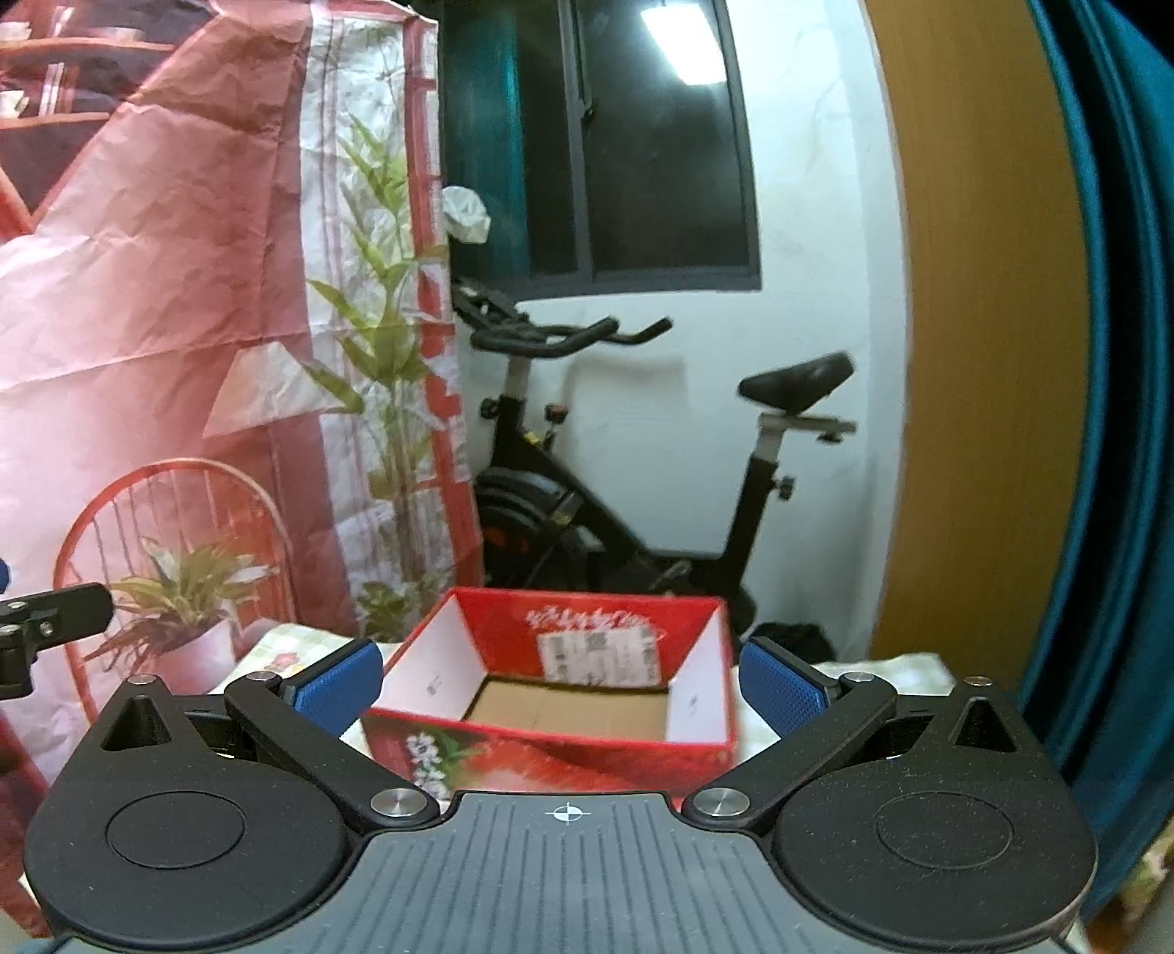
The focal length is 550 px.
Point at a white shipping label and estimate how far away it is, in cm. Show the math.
Pixel: (580, 657)
Edges: (543, 663), (657, 655)
Size in the image = sqrt((657 - 543)^2 + (663 - 655)^2) = 114 px
Real size ≈ 13.3 cm
Depth = focal length * real size / size in the image = 550 * 13.3 / 114 = 64.2 cm
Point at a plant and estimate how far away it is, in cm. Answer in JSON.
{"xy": [197, 588], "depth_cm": 65.5}
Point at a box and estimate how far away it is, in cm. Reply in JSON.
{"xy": [511, 690], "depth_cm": 62.9}
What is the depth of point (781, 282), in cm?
119.0
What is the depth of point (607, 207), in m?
1.43
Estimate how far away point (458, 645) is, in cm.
60.9
